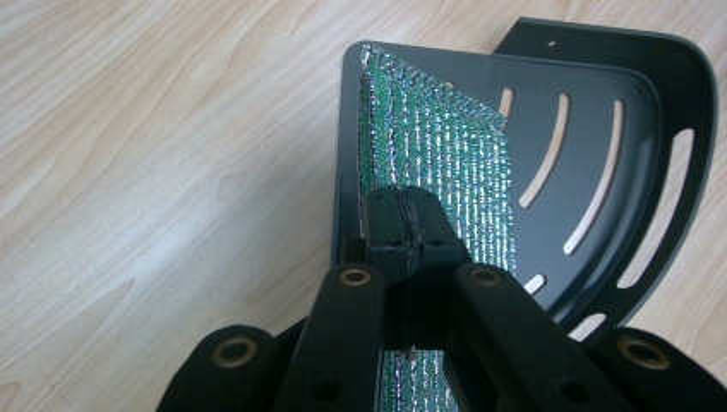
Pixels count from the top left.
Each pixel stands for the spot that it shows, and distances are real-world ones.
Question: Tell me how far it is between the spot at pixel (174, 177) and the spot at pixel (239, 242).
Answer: 5.4 cm

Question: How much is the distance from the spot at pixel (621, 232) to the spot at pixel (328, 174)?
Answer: 19.1 cm

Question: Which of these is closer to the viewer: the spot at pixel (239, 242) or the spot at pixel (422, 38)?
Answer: The spot at pixel (239, 242)

